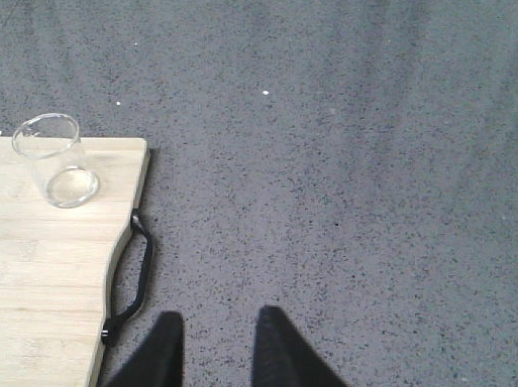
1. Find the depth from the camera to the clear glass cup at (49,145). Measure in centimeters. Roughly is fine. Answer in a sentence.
The picture puts the clear glass cup at (49,145) at a depth of 39 cm.
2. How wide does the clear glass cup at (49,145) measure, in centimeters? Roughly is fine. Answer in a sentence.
The width of the clear glass cup at (49,145) is 4 cm.
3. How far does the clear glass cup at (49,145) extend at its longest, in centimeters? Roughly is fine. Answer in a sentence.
The physical length of the clear glass cup at (49,145) comes to roughly 7 cm.
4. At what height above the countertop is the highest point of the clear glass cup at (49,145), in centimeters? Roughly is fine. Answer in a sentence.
The top of the clear glass cup at (49,145) is 8 cm above the countertop.
